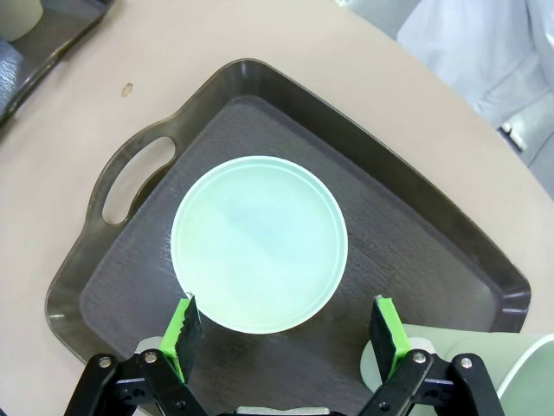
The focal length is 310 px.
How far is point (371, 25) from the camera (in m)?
0.306
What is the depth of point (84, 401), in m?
0.066
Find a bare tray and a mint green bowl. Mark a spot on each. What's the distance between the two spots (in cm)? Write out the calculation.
Bare tray: pixel (416, 251), depth ≈ 26.4 cm
Mint green bowl: pixel (260, 237), depth ≈ 21.9 cm
Difference across the image ≈ 13.7 cm
Depth difference = 26.4 - 21.9 = 4.5 cm
Straight-line distance = sqrt(difference across the image^2 + depth difference^2) = sqrt(13.7^2 + 4.5^2) = 14.4 cm
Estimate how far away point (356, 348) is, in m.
0.243
